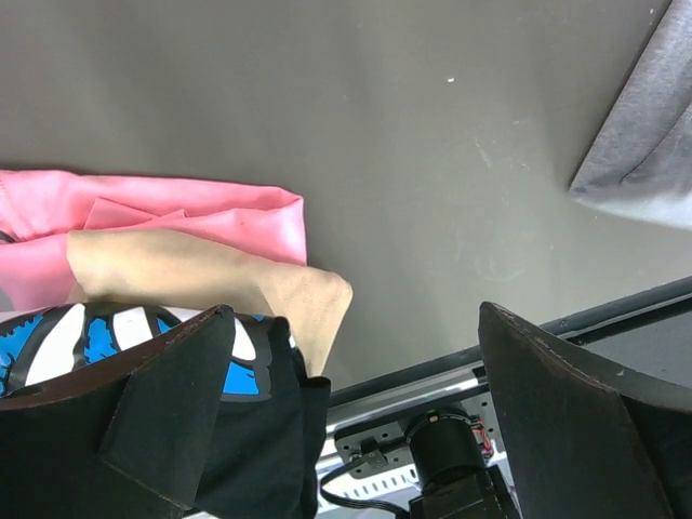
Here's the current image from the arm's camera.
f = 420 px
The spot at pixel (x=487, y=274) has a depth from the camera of 34.3 cm.
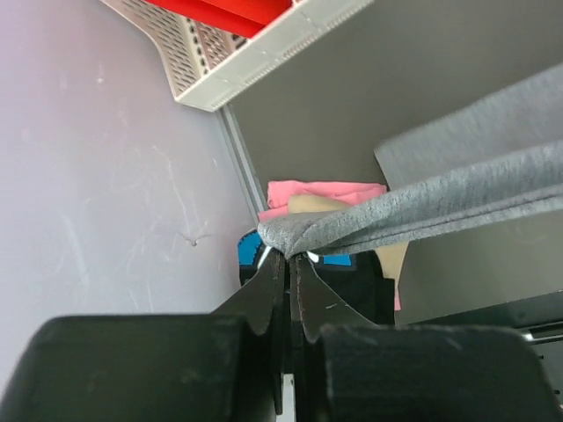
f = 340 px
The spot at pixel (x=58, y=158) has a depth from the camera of 39.3 cm.
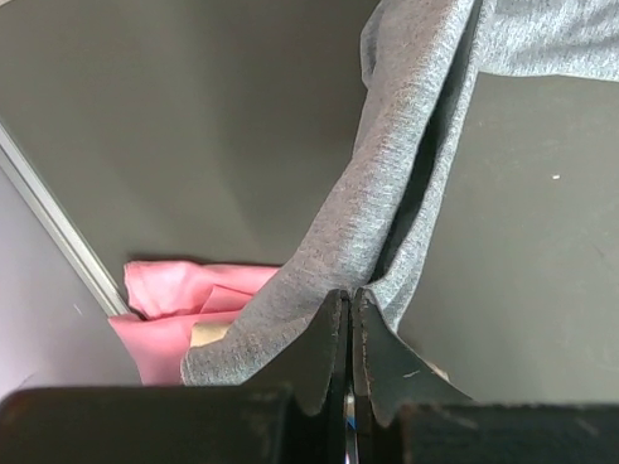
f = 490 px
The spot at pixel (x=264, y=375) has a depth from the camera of 8.5 cm.
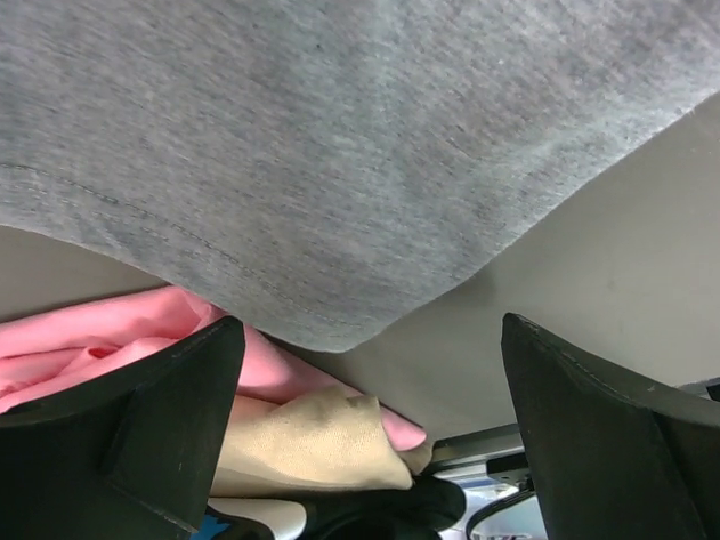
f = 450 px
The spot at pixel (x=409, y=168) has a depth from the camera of 11.2 cm.
